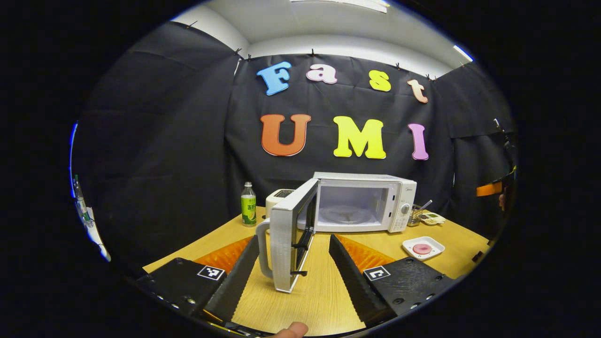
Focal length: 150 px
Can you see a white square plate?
yes
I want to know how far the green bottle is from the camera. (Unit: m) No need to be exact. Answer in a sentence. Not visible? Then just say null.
Seen from the camera, the green bottle lies at a depth of 0.53 m.
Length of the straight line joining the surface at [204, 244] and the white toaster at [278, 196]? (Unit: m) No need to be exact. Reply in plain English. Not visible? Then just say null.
Straight-line distance, the surface at [204, 244] to the white toaster at [278, 196]: 0.33 m.
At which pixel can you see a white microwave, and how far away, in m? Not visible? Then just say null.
[361, 202], 0.68 m
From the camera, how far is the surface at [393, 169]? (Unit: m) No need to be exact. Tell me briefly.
The scene depth at the surface at [393, 169] is 0.81 m.
